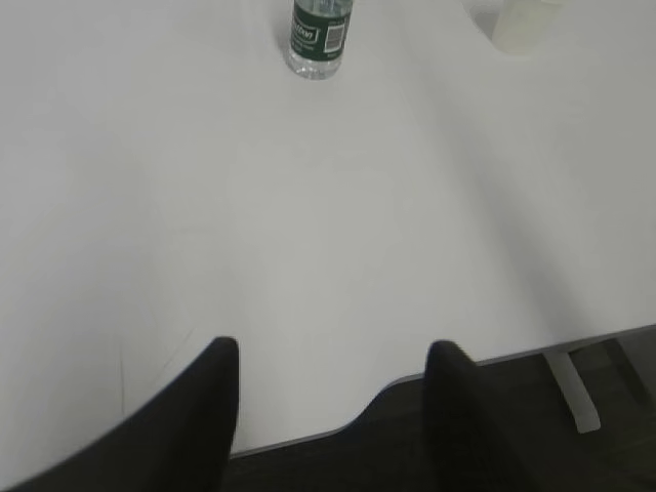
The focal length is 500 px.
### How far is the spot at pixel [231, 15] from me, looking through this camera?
572 mm.

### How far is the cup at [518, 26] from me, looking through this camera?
577 mm.

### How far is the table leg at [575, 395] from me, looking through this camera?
1078 mm.

